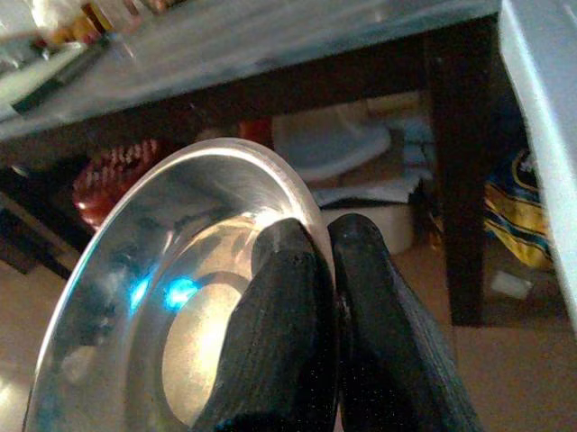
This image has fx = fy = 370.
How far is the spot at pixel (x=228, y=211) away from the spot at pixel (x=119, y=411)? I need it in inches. 3.8 inches
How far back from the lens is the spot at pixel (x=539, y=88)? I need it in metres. 0.201 metres
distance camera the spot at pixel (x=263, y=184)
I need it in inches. 4.9 inches
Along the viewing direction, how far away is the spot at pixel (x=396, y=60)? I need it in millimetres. 369 millimetres
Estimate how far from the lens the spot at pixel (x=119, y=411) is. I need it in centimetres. 15.3 centimetres
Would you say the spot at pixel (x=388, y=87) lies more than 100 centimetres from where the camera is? No
